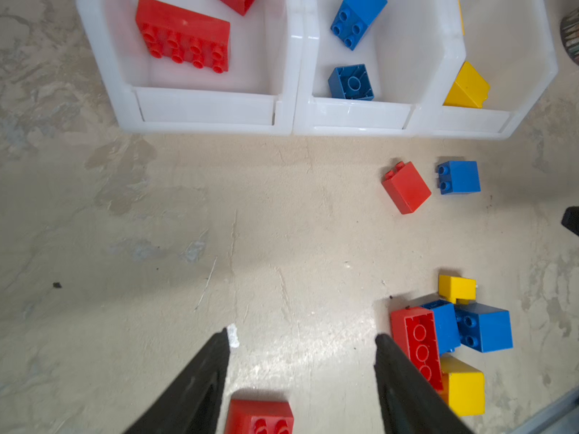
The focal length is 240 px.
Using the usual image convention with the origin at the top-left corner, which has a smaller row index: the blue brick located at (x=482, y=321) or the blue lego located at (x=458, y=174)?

The blue lego.

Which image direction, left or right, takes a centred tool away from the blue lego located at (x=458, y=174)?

Left.

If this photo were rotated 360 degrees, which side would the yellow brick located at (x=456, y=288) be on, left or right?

Right.

